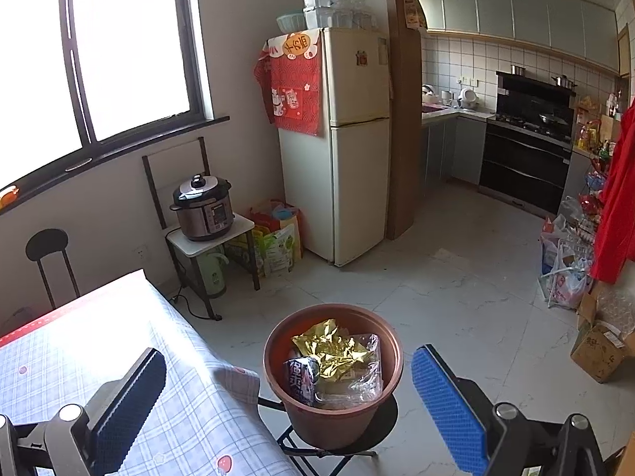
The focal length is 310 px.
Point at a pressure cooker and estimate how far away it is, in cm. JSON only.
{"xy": [202, 203], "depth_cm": 131.5}
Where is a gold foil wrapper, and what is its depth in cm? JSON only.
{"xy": [336, 352], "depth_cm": 57.9}
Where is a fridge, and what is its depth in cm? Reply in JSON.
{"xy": [336, 172], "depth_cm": 150.4}
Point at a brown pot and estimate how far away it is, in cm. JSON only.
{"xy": [322, 429], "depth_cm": 50.4}
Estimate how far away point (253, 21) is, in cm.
138.2
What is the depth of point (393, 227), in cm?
202.6
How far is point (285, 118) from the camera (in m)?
1.584
